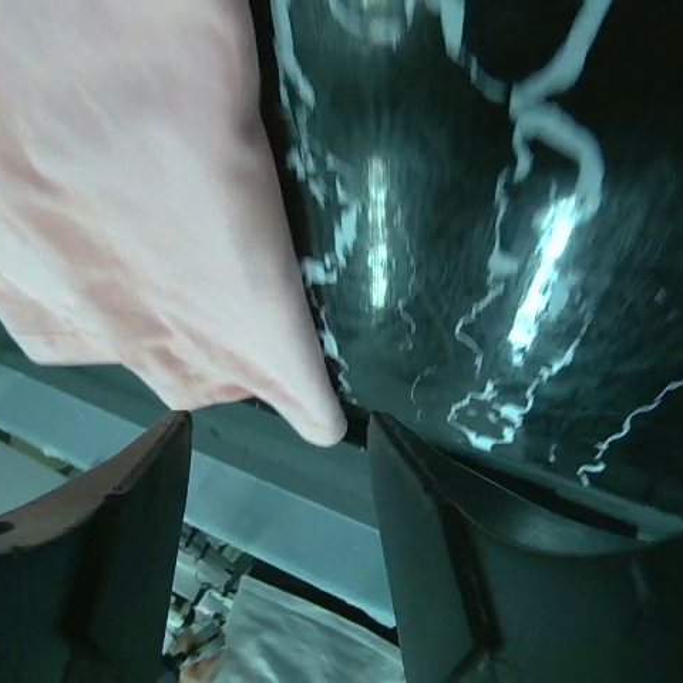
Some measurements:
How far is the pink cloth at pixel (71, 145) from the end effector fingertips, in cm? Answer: 10.0
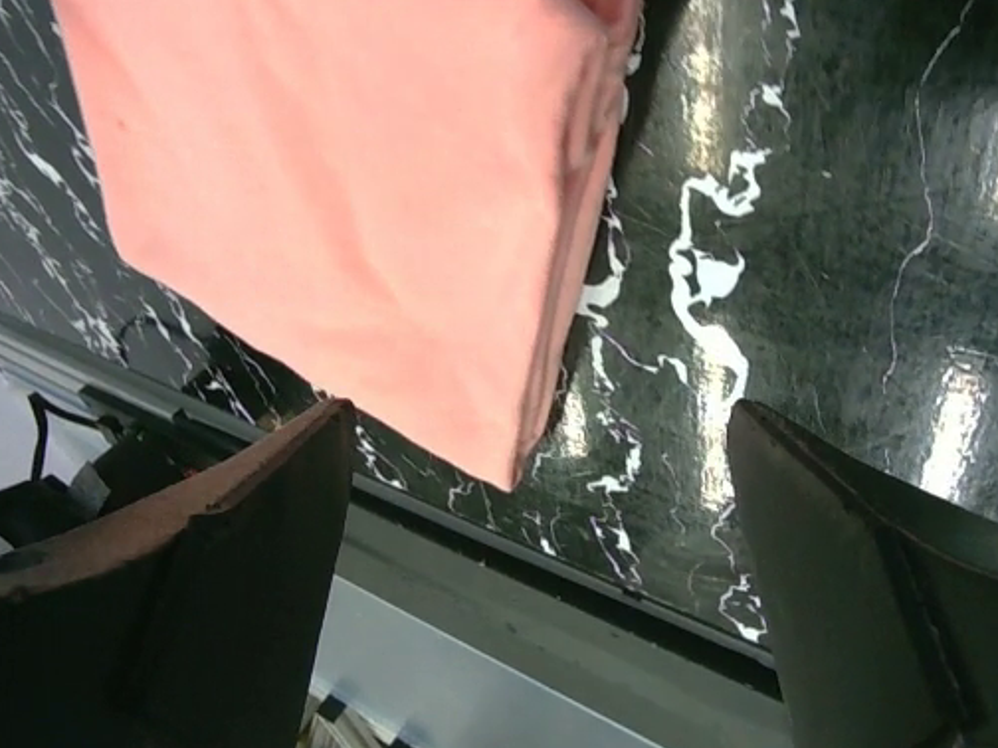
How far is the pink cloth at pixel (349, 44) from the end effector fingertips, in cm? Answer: 12.2
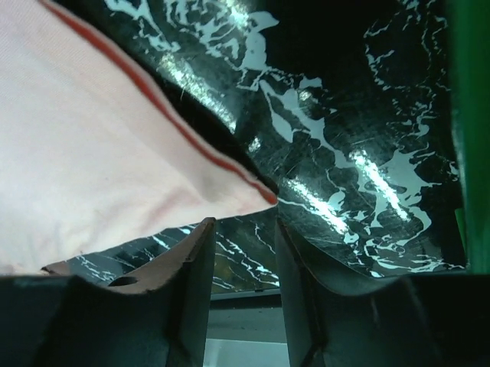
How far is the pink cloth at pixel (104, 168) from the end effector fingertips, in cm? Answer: 9.1
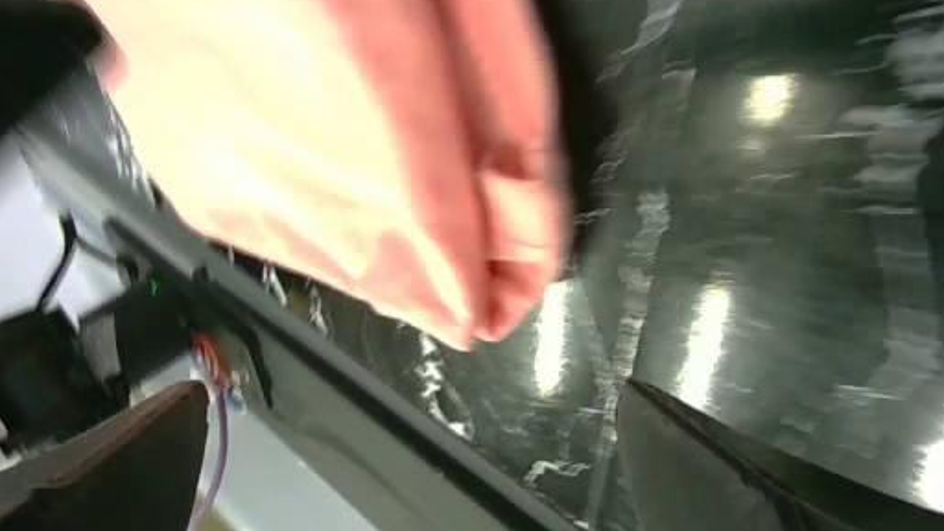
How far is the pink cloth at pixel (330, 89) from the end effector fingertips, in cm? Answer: 8.7
